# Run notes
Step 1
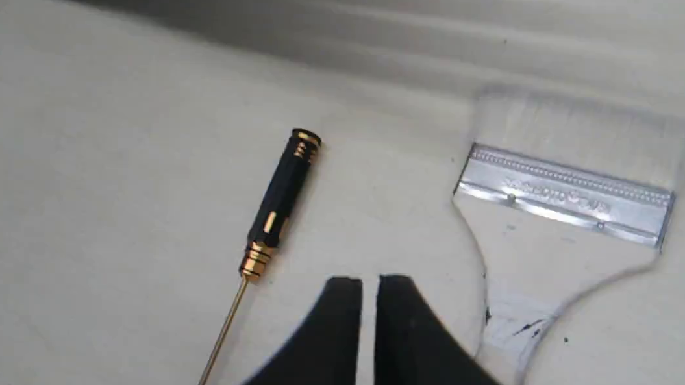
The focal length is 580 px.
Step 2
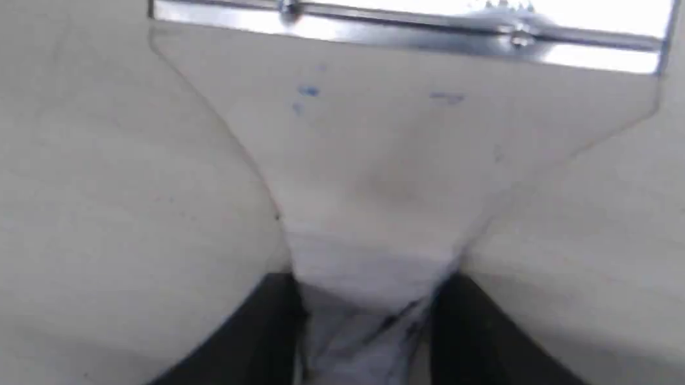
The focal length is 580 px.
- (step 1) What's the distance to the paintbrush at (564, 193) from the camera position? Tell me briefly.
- The depth of the paintbrush at (564, 193) is 27.8 cm.
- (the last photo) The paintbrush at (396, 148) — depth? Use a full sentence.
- The z-distance from the camera to the paintbrush at (396, 148) is 11.4 cm.
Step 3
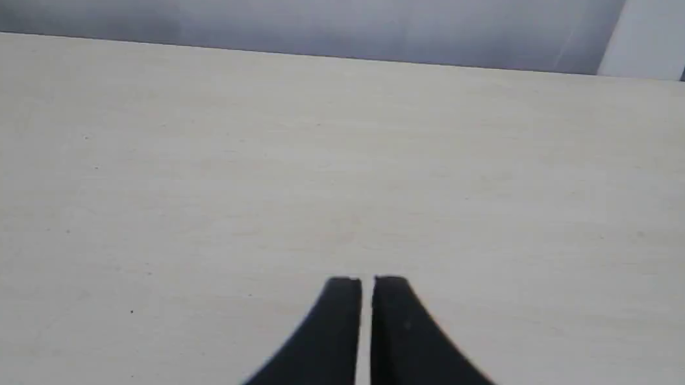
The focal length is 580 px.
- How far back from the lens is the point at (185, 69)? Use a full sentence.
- Seen from the camera, the point at (185, 69) lies at a depth of 61.6 cm.
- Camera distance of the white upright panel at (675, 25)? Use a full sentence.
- In this image, the depth of the white upright panel at (675, 25) is roughly 61.2 cm.
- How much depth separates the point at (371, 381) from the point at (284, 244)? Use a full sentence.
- Depth-wise, the point at (284, 244) exceeds the point at (371, 381) by 27.8 cm.
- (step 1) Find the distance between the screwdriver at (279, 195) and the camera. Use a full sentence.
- As far as I can tell, the screwdriver at (279, 195) is 31.0 cm from the camera.
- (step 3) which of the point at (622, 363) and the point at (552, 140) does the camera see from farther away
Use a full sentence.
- Of the point at (622, 363) and the point at (552, 140), the one sitting further away is the point at (552, 140).
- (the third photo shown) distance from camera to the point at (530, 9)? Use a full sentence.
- The z-distance from the camera to the point at (530, 9) is 65.4 cm.
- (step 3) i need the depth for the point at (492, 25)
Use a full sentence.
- Along the camera's viewing axis, the point at (492, 25) is 66.7 cm out.
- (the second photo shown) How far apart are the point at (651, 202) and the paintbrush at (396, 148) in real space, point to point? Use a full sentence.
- distance from the point at (651, 202) to the paintbrush at (396, 148) is roughly 5.1 cm
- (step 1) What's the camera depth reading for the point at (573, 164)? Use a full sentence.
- The z-distance from the camera to the point at (573, 164) is 28.2 cm.
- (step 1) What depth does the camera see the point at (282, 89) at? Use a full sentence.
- Relative to the camera, the point at (282, 89) sits at a depth of 35.9 cm.
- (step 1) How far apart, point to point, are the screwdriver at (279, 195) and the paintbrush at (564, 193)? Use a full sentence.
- From the screwdriver at (279, 195) to the paintbrush at (564, 193) it is 14.4 cm.
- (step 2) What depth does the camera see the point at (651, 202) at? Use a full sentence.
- As far as I can tell, the point at (651, 202) is 11.3 cm from the camera.
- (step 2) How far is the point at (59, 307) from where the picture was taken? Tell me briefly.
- The point at (59, 307) sits 13.3 cm from the camera.
